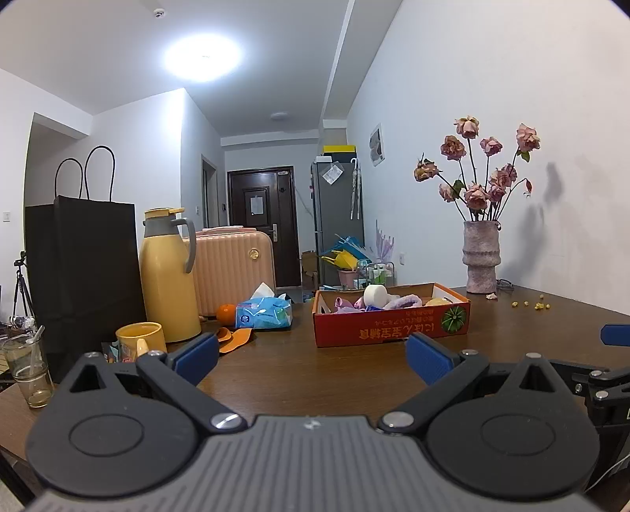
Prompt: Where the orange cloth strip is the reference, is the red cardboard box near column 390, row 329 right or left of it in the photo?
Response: right

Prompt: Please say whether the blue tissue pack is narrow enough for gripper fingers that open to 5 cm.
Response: nope

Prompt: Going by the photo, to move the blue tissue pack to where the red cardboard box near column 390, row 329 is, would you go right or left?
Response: right

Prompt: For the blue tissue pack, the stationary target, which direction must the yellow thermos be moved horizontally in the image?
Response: right

